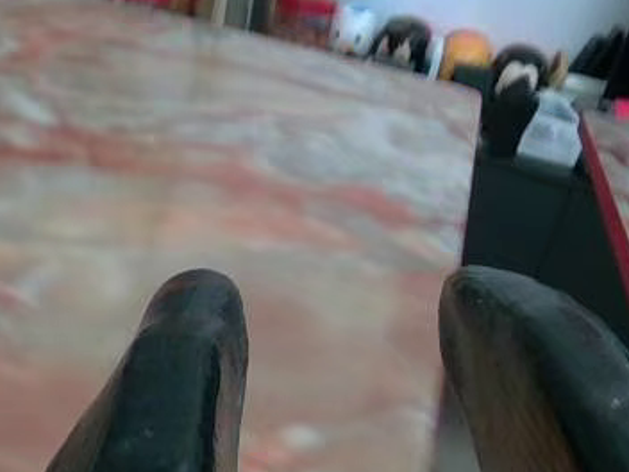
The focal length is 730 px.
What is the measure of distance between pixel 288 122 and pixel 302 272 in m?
0.22

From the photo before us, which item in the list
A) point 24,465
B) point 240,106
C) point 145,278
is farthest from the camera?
point 240,106

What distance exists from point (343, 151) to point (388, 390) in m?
0.26

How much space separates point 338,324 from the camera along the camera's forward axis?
0.32m

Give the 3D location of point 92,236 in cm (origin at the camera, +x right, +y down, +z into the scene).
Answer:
(-11.0, 0.0, 34.3)

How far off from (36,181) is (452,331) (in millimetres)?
332

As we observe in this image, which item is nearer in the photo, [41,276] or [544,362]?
[544,362]

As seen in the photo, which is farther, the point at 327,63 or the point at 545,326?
the point at 327,63

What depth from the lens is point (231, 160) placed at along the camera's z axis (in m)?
0.46

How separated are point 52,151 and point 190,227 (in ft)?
0.38

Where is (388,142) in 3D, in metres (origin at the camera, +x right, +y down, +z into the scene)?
(0.055, -0.073, 0.554)

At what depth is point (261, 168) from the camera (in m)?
0.46

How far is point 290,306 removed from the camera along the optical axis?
326mm

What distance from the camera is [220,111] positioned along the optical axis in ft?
1.77

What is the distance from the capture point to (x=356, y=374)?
0.957 feet

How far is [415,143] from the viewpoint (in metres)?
0.56

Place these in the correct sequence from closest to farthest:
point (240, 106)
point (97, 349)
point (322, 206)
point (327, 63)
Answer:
point (97, 349), point (322, 206), point (240, 106), point (327, 63)

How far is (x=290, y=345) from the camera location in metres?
0.30

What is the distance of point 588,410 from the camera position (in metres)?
0.07

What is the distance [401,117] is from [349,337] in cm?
34.7

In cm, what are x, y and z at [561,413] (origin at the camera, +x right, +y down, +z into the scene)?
(2.3, 1.6, 6.7)

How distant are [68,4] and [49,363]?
597mm
